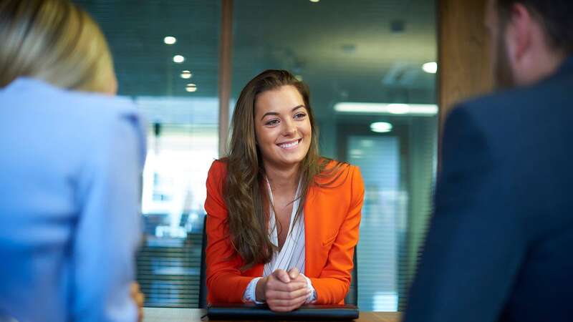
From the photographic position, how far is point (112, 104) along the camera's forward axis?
3.01 feet

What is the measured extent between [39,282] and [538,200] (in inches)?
26.3

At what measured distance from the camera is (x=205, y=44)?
183 inches

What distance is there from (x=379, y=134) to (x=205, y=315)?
3.25 m

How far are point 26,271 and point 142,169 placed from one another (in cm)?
24

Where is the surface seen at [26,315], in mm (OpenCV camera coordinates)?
(-373, 221, 899)

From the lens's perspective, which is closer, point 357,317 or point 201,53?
point 357,317

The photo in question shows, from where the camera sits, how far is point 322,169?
2658mm

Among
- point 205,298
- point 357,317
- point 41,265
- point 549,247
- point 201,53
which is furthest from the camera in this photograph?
point 201,53

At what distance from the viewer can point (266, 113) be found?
8.63ft

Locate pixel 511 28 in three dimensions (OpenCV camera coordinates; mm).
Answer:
(311, -183, 870)

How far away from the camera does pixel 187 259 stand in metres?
4.61

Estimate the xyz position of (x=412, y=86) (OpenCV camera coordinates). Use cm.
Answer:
(98, -57, 487)

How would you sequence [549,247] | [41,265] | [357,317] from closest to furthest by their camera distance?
[549,247] < [41,265] < [357,317]

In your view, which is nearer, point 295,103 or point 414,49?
point 295,103

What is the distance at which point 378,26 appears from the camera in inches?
191

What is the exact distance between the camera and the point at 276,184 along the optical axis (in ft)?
8.66

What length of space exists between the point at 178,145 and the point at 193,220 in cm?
57

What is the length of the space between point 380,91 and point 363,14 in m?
0.60

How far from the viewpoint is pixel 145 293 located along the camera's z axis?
4.64m

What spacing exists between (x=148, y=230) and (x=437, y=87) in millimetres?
2438

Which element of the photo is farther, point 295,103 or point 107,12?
point 107,12

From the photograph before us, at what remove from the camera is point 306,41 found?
4750 mm
